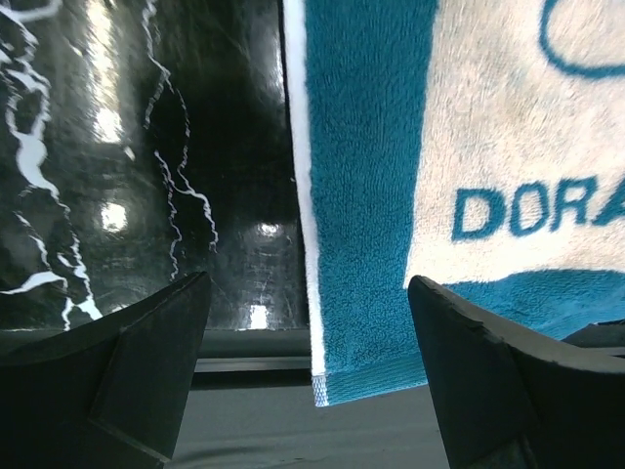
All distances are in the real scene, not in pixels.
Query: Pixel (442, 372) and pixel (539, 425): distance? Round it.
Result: They're about 2 inches apart.
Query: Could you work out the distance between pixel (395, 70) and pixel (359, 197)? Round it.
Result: Somewhere around 2 inches.
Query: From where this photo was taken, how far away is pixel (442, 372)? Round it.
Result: Pixel (442, 372) sits about 4 inches away.
